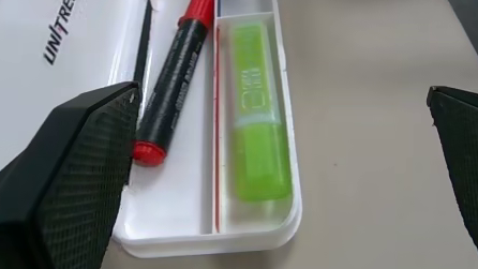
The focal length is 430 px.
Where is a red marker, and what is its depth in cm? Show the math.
Location: (170, 80)
Edges: (160, 72), (188, 82)
Apparent size = √((188 − 160)² + (82 − 72)²) = 30 px
Actual size ≈ 1.6 cm
Distance = focal length × actual size / apparent size = 430 × 1.6 / 30 = 22.9 cm
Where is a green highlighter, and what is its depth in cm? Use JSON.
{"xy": [256, 110], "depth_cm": 20.6}
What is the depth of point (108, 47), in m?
0.236
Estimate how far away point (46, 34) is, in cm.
19.6
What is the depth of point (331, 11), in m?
0.271
